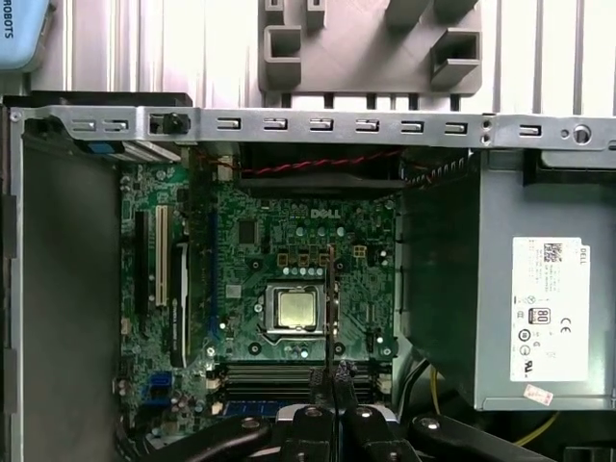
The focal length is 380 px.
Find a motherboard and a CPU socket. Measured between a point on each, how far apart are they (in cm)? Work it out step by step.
Motherboard: pixel (225, 300), depth ≈ 34.0 cm
CPU socket: pixel (294, 310), depth ≈ 33.6 cm
Gap in the image plane ≈ 6.2 cm
Depth gap = 34.0 - 33.6 = 0.4 cm
Straight-line distance = √(gap in the image plane² + depth gap²) = √(6.2² + 0.4²) = 6.2 cm
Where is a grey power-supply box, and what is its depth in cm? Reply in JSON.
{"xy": [510, 305], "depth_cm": 20.2}
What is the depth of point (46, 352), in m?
0.22
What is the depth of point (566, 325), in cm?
20.3
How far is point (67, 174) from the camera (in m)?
0.26
